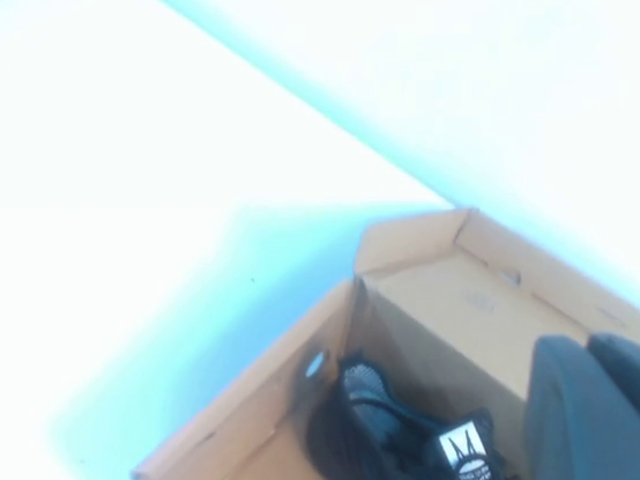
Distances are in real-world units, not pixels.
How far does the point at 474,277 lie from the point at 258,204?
24.3 centimetres

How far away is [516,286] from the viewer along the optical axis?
66.5 centimetres

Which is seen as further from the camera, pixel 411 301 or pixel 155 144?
pixel 155 144

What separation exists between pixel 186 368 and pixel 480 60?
0.374 metres

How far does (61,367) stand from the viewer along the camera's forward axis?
1.969ft

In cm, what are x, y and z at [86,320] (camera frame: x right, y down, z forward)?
(-21.3, 7.4, 63.1)

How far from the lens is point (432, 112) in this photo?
704 mm

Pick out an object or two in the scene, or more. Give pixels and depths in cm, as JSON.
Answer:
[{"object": "box", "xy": [462, 304], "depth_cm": 56.4}, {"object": "shoe", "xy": [404, 456], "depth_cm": 48.0}]

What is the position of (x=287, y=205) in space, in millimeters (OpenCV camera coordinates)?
(-35, -37, 741)

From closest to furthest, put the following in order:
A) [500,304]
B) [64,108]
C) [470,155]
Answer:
[500,304]
[470,155]
[64,108]

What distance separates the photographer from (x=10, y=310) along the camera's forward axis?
24.91 inches

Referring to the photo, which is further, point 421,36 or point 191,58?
point 191,58

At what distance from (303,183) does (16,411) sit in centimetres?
36.3

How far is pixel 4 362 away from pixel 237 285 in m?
0.214

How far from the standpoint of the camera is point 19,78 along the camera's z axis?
0.842 meters

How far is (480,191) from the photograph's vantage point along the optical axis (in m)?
0.719

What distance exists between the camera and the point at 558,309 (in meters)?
0.655

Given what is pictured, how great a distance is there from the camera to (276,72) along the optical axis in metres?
0.873
